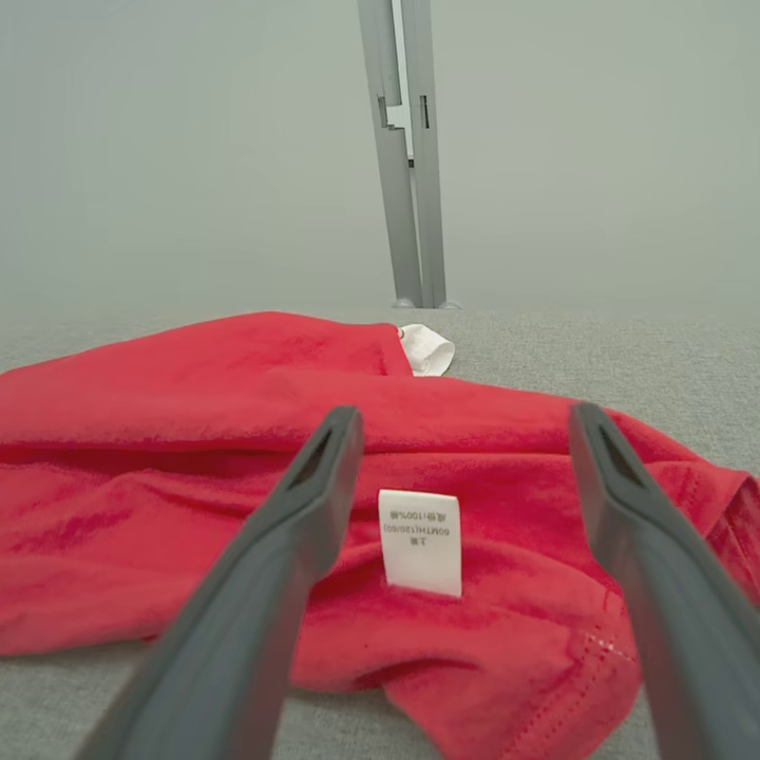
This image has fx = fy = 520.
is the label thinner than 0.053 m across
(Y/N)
Y
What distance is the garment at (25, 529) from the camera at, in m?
0.219 m
